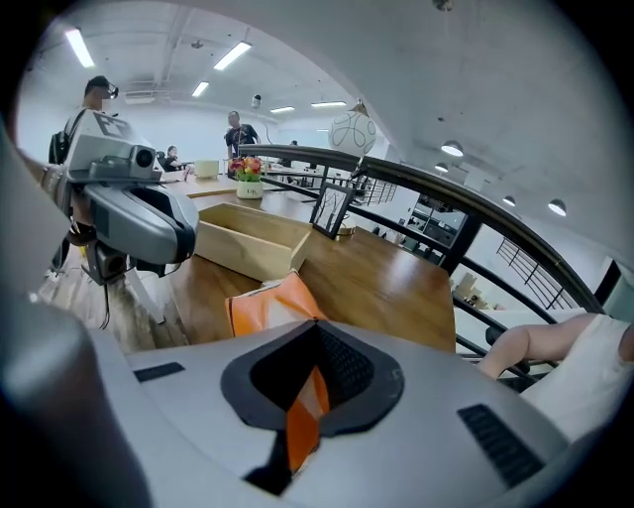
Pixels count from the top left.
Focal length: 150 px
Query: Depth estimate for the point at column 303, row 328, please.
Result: 96 millimetres.
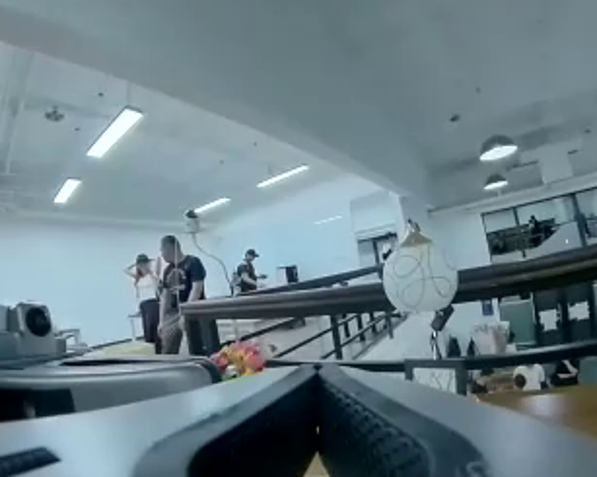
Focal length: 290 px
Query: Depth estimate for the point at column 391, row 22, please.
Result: 2425 millimetres.
